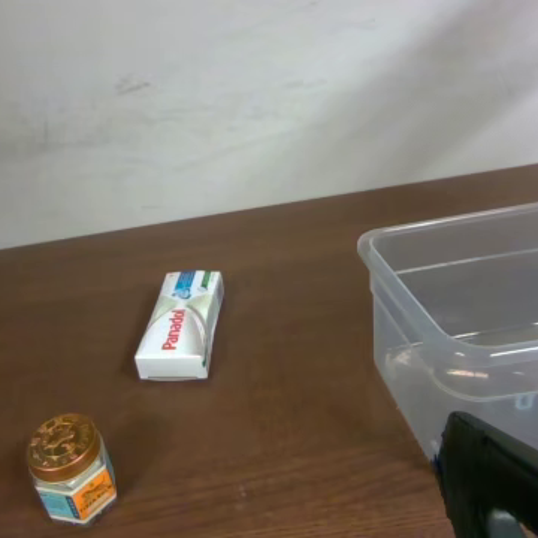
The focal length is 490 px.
| the jar approach depth from the fingertips | 10.7 centimetres |
| left or right from the jaws to the container at pixel (531, 319) | right |
| the jar alignment move from the gripper axis | left: 7.1 centimetres and down: 12.6 centimetres |
| fingertip approach offset of the container at pixel (531, 319) | 22.8 centimetres |
